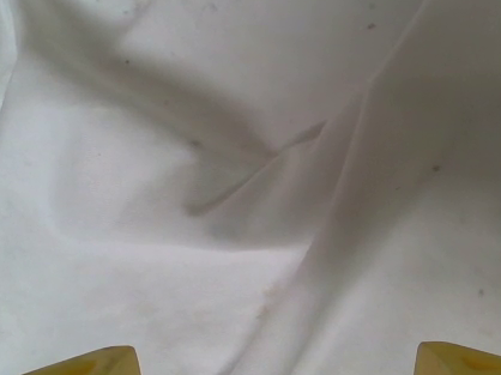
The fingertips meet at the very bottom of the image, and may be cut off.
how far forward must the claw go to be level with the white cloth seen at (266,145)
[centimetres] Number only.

7.9

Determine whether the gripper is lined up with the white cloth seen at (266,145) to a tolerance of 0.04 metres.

yes

